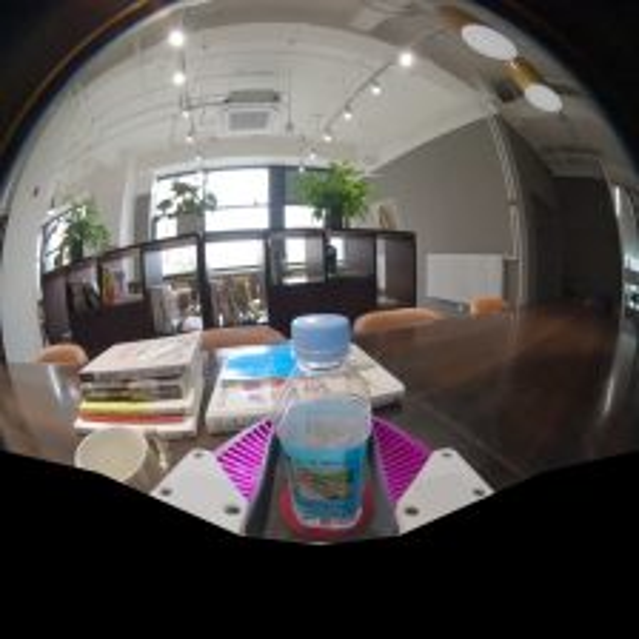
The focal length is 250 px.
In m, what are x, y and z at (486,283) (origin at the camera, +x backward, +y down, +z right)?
(-2.685, -0.451, 2.147)

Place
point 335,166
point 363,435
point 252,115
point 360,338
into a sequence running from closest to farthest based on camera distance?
point 363,435
point 360,338
point 335,166
point 252,115

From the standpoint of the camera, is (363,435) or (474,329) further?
(474,329)

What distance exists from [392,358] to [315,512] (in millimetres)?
426

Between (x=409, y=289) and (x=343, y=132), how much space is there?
4635 mm

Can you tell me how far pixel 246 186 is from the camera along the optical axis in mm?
5166

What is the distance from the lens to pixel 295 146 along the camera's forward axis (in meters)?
4.794

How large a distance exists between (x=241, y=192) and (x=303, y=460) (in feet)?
20.273

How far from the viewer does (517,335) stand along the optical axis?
59.4cm

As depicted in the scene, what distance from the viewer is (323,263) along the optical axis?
154.7 centimetres

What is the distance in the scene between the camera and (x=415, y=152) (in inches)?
139.52

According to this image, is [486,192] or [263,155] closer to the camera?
[486,192]

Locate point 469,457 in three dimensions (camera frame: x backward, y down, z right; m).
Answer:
(-0.210, 0.158, 0.169)

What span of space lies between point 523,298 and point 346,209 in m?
2.330

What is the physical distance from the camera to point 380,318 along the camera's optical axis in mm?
827

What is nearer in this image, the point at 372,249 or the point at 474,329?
the point at 474,329

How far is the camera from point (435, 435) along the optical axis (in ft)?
0.872

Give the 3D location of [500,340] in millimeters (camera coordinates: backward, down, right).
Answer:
(-564, 62, 507)

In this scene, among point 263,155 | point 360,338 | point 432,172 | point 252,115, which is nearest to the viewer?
point 360,338

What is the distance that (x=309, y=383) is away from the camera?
0.131 meters

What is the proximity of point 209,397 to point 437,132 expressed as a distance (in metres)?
4.611

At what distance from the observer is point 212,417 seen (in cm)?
28.0

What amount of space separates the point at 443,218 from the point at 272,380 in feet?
12.825
